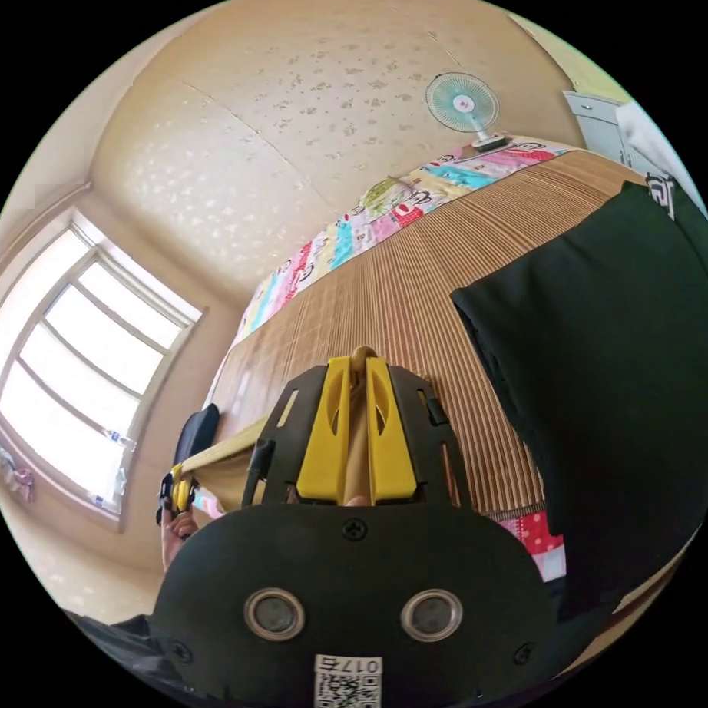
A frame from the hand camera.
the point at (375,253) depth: 0.75 m
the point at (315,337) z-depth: 0.65 m
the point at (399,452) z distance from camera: 0.07 m
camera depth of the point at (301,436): 0.07 m
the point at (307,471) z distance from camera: 0.06 m
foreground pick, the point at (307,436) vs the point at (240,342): The point at (307,436)
